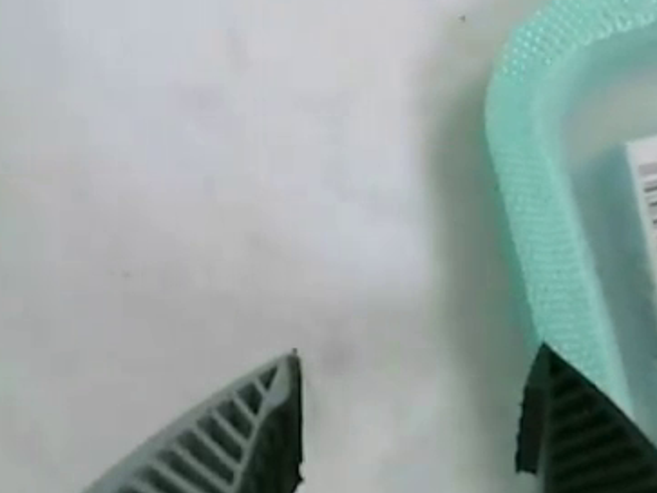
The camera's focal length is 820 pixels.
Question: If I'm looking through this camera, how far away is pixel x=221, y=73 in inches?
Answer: 5.6 inches.

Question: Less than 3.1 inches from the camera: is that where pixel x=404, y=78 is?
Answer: No.

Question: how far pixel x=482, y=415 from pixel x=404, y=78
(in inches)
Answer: 2.4 inches.

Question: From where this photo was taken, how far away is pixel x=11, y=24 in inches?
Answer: 5.6 inches.

